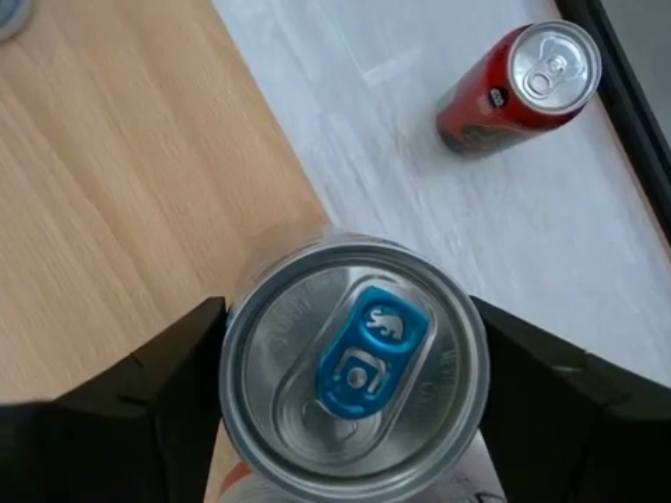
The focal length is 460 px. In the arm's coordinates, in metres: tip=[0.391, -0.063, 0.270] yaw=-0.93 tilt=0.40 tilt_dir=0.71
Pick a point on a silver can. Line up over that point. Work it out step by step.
Silver can: pixel (348, 366)
Spot straight below the gripper: (345, 328)
Gap right in the picture ~ -0.002 m
Gap up in the picture ~ -0.004 m
Picture right, in the arm's axes = (cos(yaw), sin(yaw)) = (cos(-0.93), sin(-0.93)) = (0.598, -0.802)
Picture up, in the arm's axes = (-sin(yaw), cos(yaw)) = (0.802, 0.598)
Move = gap right * picture right + gap up * picture up = -0.002 * (0.598, -0.802) + (-0.004) * (0.802, 0.598) = (-0.004, -0.001) m
New position = tip + move = (0.391, -0.063) + (-0.004, -0.001) = (0.387, -0.064) m
Distance to move = sqrt((-0.004)**2 + (-0.001)**2) = 0.004 m
Already lined up (within 0.02 m)? 0.004 < 0.02, so yes
